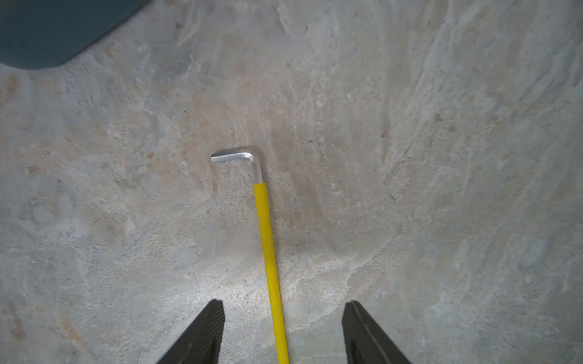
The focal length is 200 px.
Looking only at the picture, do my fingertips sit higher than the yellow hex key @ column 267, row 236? No.
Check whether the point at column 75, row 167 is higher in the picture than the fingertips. Yes.
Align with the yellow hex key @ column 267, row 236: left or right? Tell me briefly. The yellow hex key @ column 267, row 236? left.
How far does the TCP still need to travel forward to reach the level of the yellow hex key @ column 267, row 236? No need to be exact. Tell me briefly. I'd say 62 mm.
